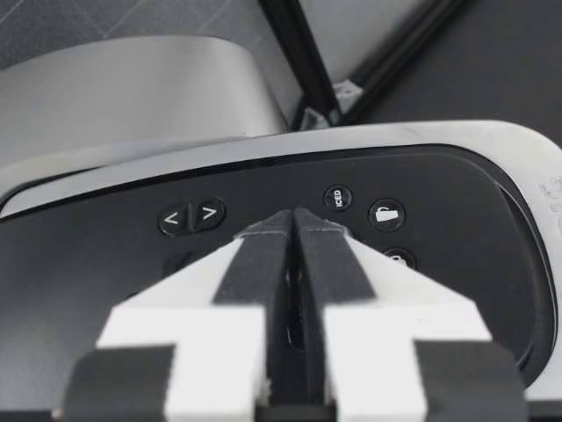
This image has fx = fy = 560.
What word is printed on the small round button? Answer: ICED
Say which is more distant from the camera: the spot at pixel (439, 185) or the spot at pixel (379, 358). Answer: the spot at pixel (439, 185)
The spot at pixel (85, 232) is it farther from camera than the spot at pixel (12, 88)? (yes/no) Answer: no
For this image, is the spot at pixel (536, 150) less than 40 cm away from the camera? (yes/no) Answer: yes
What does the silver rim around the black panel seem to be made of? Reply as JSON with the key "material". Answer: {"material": "metal or silver-coloured plastic"}
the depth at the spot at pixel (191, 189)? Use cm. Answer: 17.7 cm
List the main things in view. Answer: black and white gripper, silver and black machine with buttons, tiled floor
